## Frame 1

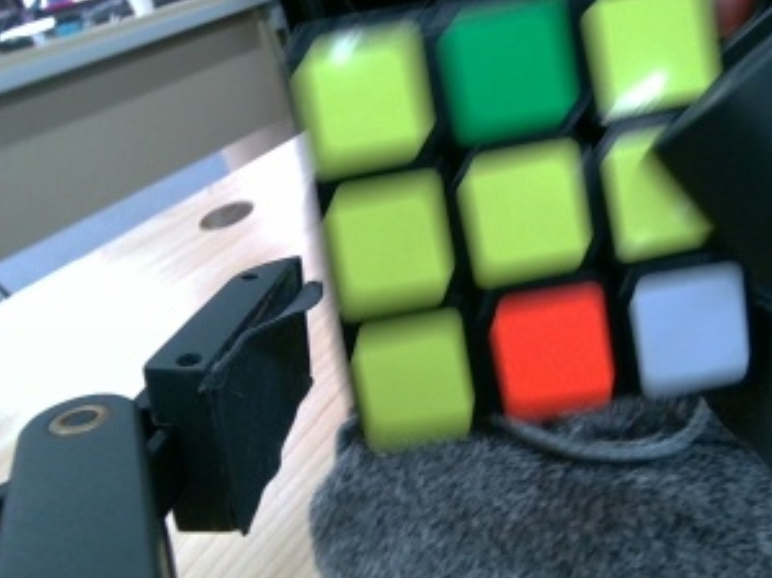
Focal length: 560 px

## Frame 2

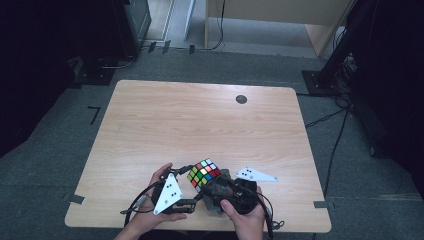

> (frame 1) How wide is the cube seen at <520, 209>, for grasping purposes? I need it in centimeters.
1.4
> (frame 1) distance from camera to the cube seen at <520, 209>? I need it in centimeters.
6.5
